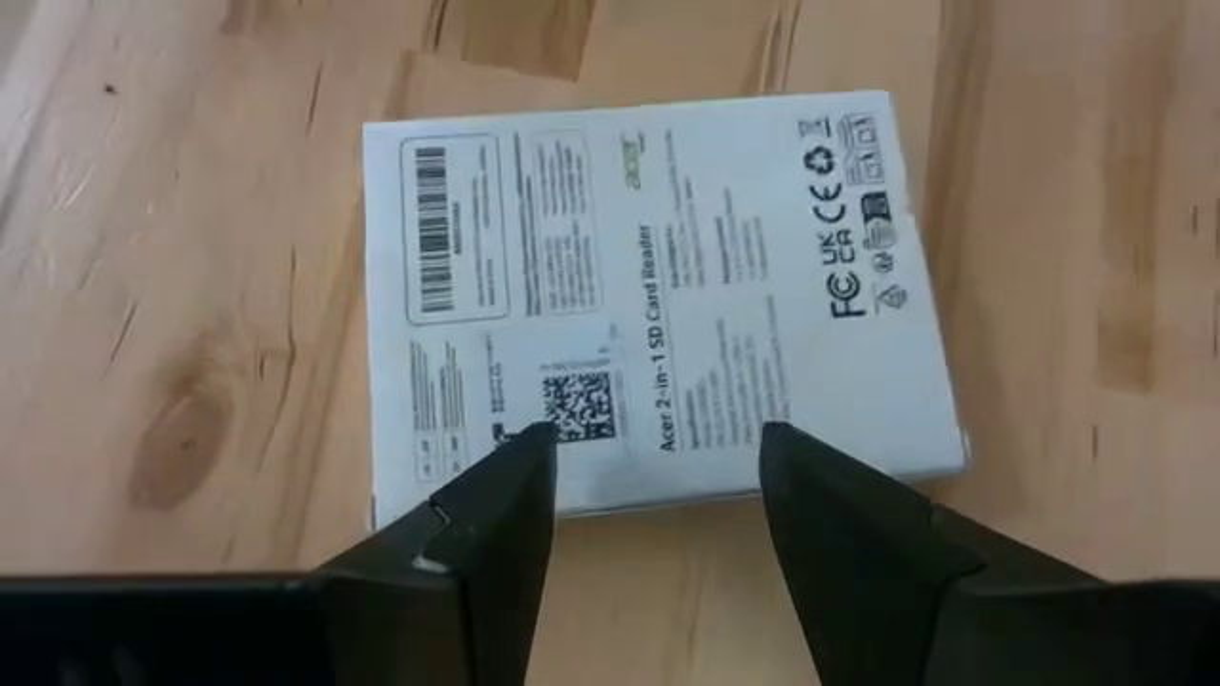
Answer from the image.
Judging by the image, how wide do you think the box is?
about 4.5 inches

Distance of the box from the lens?
about 4.9 inches

